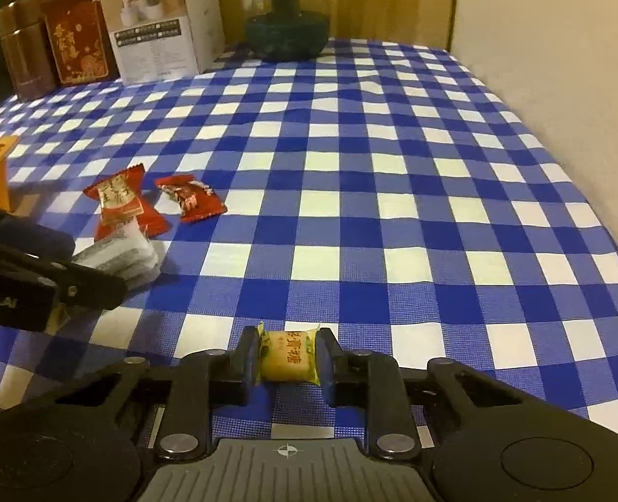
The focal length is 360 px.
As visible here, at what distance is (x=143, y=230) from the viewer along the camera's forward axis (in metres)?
0.232

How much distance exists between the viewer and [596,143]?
245 millimetres

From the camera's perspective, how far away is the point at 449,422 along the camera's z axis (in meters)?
0.068

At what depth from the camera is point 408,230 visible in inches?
9.44

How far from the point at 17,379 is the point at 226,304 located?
138 mm

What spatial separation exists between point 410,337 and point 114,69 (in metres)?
0.599

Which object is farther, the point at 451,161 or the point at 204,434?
the point at 451,161

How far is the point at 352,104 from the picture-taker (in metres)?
0.377

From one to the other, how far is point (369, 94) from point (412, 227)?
225mm

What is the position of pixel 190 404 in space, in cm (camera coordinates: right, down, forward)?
(-2.4, 3.1, 6.8)

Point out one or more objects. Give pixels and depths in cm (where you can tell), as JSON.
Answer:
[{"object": "pale wall", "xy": [585, 55]}, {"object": "dark glass jar", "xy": [286, 15]}, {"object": "white box", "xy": [162, 30], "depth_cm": 41.4}, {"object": "small yellow candy", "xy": [288, 354], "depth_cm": 13.4}]

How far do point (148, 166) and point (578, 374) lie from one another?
0.358m

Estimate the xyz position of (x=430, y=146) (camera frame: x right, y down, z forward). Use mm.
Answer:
(111, -94, 314)

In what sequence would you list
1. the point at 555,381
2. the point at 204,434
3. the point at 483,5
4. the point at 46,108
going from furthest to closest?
the point at 46,108 → the point at 483,5 → the point at 555,381 → the point at 204,434

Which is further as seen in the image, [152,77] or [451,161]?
[152,77]

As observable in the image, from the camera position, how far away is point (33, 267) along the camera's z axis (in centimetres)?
11.0

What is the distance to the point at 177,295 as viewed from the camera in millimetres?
204

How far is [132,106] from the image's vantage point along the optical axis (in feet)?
1.339
